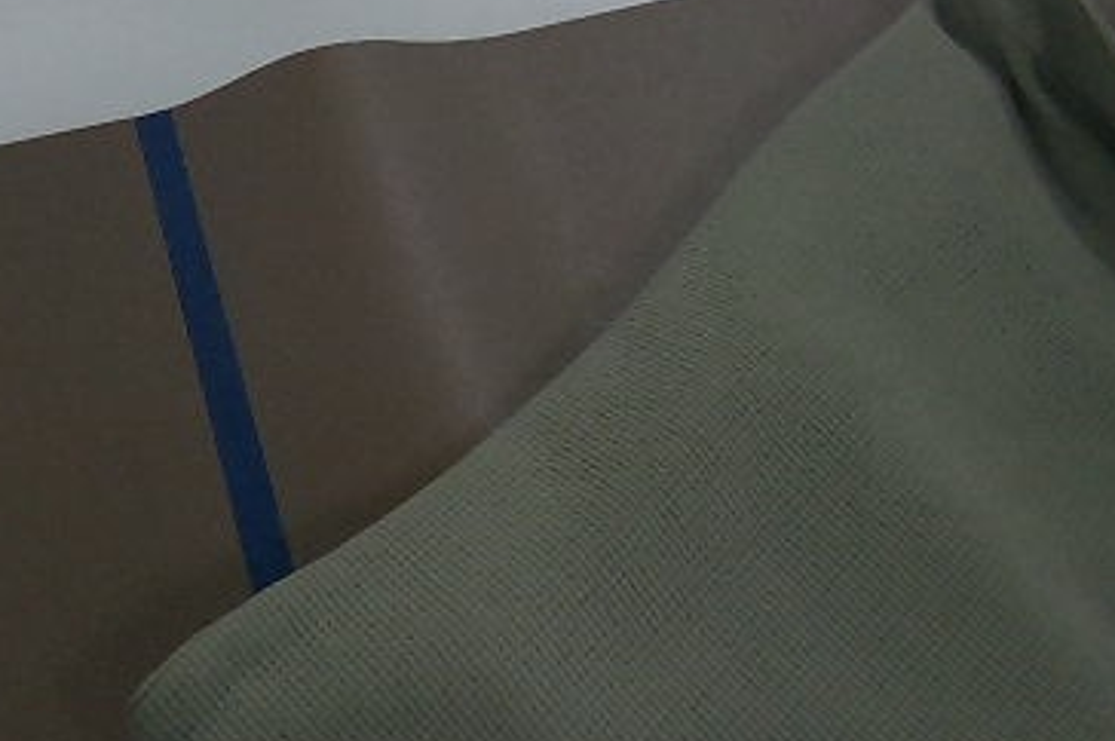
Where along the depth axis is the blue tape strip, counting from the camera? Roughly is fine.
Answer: 32 cm
